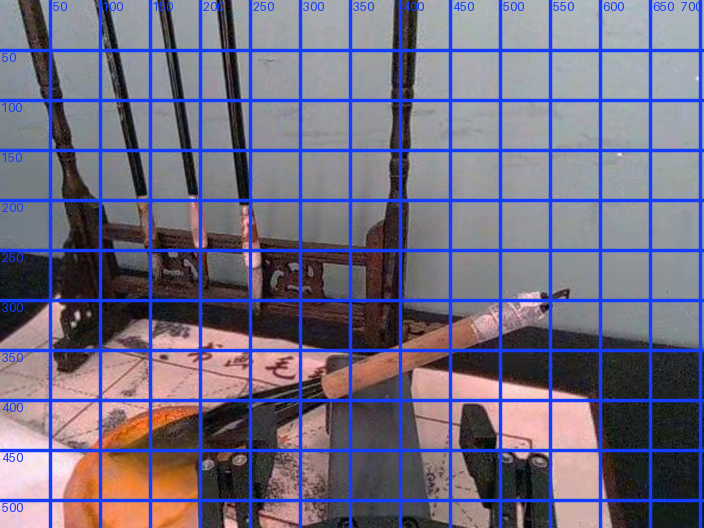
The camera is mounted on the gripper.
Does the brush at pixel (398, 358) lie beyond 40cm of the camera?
no

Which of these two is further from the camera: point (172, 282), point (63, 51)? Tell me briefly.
The more distant is point (63, 51).

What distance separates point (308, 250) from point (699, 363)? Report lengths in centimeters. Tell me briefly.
Roughly 31.8cm in a straight line.

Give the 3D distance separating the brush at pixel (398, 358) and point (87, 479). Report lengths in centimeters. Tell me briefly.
~18.8cm

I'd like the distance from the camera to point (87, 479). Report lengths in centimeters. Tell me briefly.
About 25.5cm from the camera.

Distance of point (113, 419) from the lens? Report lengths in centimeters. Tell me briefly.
It's about 32.3cm away.

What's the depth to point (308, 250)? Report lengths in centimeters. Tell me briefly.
32.3cm from the camera.

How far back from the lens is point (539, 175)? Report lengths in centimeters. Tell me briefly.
I'd say 37.1cm.

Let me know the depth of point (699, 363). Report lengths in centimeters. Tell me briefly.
The camera is 36.4cm from point (699, 363).

